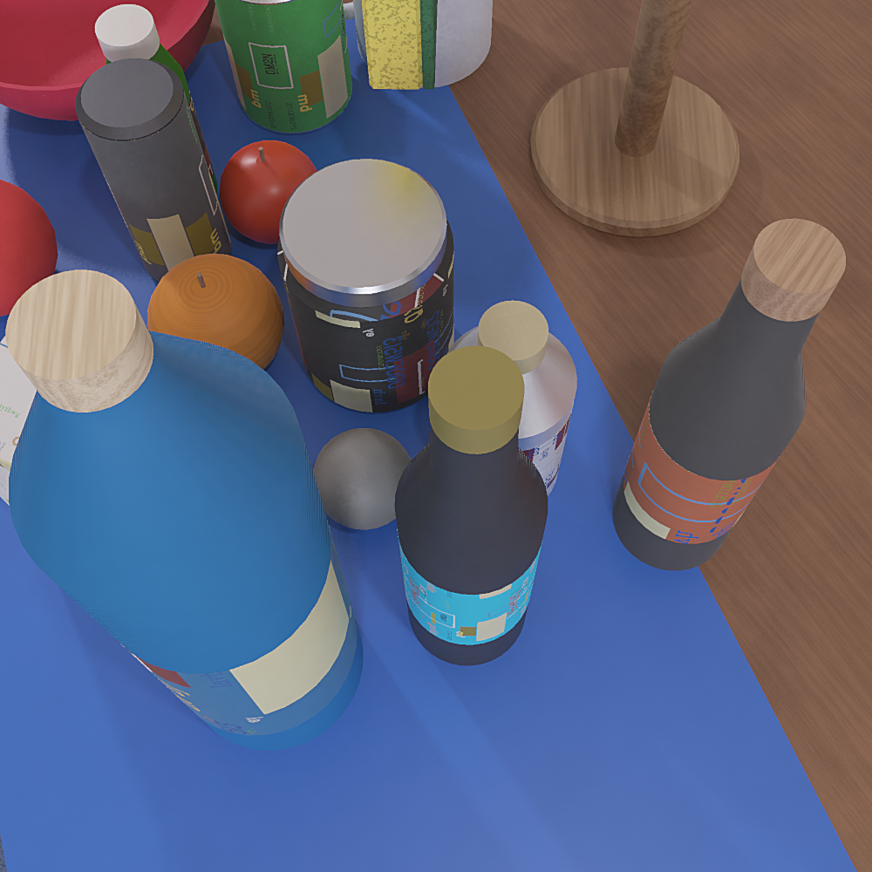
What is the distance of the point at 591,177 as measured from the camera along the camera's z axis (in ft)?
2.087

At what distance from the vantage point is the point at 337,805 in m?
0.490

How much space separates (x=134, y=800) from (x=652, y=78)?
1.524 ft

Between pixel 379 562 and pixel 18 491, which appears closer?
pixel 18 491

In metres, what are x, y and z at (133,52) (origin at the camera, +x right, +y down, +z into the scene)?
(-0.155, -0.196, 0.536)

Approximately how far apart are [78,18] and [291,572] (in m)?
0.542

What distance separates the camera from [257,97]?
2.116ft

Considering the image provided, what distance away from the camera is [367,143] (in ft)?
2.191

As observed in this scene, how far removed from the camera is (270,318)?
0.553m

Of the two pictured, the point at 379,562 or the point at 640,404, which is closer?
the point at 379,562

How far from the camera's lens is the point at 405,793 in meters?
0.492

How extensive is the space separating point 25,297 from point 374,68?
31.7 cm

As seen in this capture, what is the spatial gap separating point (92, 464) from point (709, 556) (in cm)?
35.7

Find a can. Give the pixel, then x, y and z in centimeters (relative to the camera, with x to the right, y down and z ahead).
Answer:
[153,162], at (-14.1, -13.6, 52.0)

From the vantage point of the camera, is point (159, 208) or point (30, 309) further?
point (159, 208)

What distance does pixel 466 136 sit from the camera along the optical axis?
669 millimetres

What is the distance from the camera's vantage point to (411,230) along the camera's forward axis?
49.1 cm

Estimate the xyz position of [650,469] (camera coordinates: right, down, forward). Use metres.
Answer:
(0.095, 0.015, 0.465)
